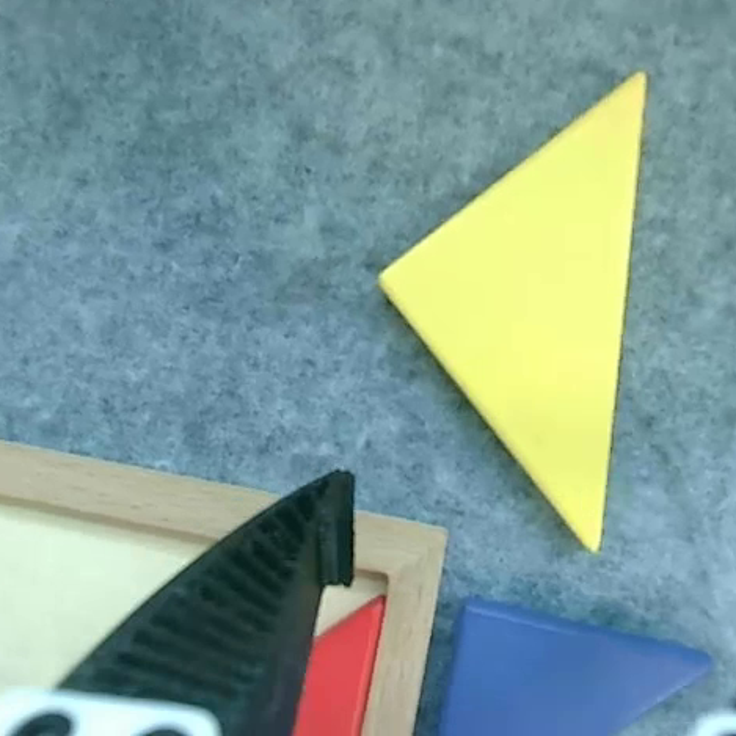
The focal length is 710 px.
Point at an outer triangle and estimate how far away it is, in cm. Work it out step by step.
Location: (532, 674)
Edge pixels: (454, 666), (659, 702)
Span in pixels = sqrt((659 - 454)^2 + (702 - 666)^2) = 208 px
Real span: about 3.7 cm
Depth = focal length * real span / span in pixels = 710 * 3.7 / 208 = 12.6 cm
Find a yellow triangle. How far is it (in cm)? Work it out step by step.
Location: (512, 292)
Edge pixels: (382, 288), (623, 312)
Span in pixels = sqrt((623 - 382)^2 + (312 - 288)^2) = 242 px
Real span: about 4.7 cm
Depth = focal length * real span / span in pixels = 710 * 4.7 / 242 = 13.8 cm
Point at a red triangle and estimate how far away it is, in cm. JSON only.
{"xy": [341, 664], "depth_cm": 13.4}
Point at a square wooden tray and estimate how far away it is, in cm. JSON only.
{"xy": [21, 548], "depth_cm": 14.9}
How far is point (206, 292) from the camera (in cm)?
15.4
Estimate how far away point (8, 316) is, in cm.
15.7
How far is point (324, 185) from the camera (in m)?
0.154
